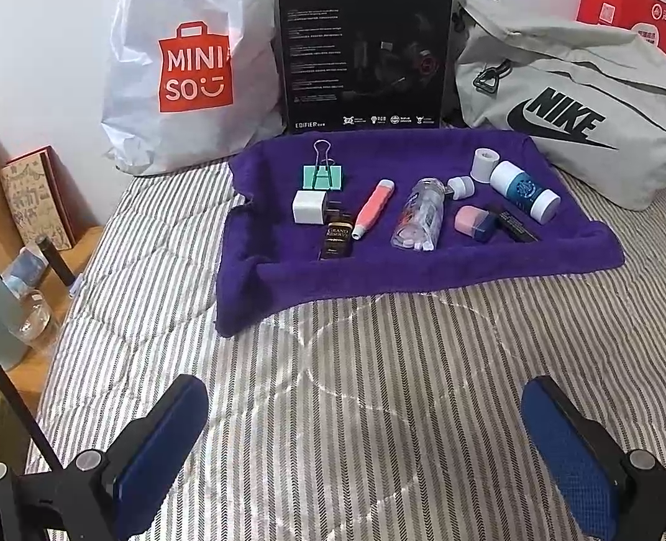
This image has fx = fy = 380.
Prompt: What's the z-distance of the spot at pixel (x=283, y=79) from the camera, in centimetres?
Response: 44.6

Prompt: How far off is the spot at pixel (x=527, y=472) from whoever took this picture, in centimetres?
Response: 20.1

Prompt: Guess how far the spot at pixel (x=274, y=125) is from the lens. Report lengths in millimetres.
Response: 479

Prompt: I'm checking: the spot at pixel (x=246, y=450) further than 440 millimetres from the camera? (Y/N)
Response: N

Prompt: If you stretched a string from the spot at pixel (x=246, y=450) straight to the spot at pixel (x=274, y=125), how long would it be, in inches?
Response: 15.7

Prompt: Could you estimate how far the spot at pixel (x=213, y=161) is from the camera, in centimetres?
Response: 47.5

